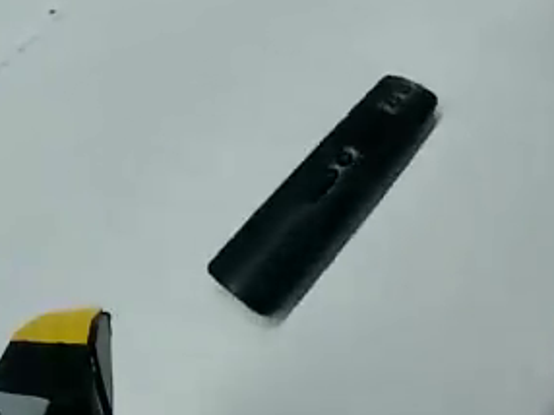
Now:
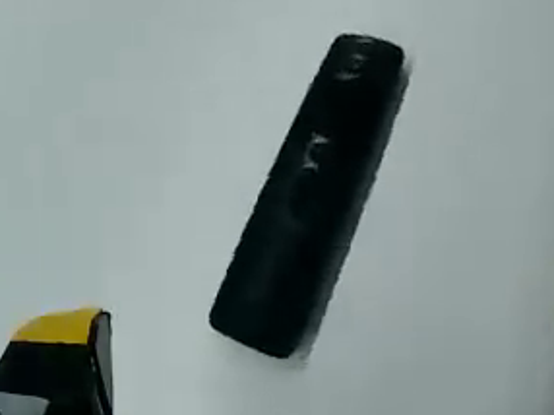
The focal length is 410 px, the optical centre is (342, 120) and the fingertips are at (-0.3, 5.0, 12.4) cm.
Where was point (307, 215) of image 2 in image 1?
[320, 206]
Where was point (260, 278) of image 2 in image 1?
[264, 246]
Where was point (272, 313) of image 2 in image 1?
[266, 276]
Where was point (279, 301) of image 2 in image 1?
[276, 268]
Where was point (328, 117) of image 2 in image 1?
[360, 135]
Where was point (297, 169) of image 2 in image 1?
[322, 169]
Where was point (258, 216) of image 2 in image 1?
[276, 198]
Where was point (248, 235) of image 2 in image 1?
[263, 211]
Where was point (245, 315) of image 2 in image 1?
[241, 272]
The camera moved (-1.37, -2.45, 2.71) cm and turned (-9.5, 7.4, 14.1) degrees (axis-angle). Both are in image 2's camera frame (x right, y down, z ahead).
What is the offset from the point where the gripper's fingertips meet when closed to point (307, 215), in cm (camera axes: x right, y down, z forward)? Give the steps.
Match in image 1: (320, 206)
Lens distortion: small
Corrected for the turn = (320, 206) rotated by (9.5, -7.4, -14.1) degrees = (281, 147)
Shift in y = 147 - 215 = -68 px
Pixels from centre = 147 - 120 = 27 px
Depth = (focal length * move down - pixels from centre * move ahead) / shift = (410 * (-2.45) - 27 * 2.71) / (-68) = (-1004.5 - 73.17) / (-68) = -1077.67 / (-68) = 15.8 cm
Right of the camera = (x - centre x) * depth / focal length = (307 - 342) * 15.8 / 410 = -1.3 cm
Down from the camera = (y - centre y) * depth / focal length = (215 - 120) * 15.8 / 410 = 3.7 cm
Offset = (right, down, depth) - fingertips = (-1.3, 3.7, 15.8) - (-0.3, 5.0, 12.4) = (-1.0, -1.3, 3.4) cm
Is that point where the fingertips would close? no
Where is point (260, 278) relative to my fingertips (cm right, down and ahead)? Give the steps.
Match in image 1: (264, 246)
Lens distortion: significant, but it mostly cancels in the depth
Corrected for the turn = (264, 246) rotated by (9.5, -7.4, -14.1) degrees = (237, 199)
Shift in y = 199 - 278 = -79 px
Pixels from centre = 199 - 120 = 79 px
Depth = (focal length * move down - pixels from centre * move ahead) / shift = (410 * (-2.45) - 79 * 2.71) / (-79) = (-1004.5 - 214.09) / (-79) = -1218.59 / (-79) = 15.4 cm
Right of the camera: about -3.3 cm
Down from the camera: about 6.3 cm
Offset = (right, down, depth) - fingertips = (-3.3, 6.3, 15.4) - (-0.3, 5.0, 12.4) = (-3.0, 1.3, 3.0) cm
Is that point where the fingertips would close? no
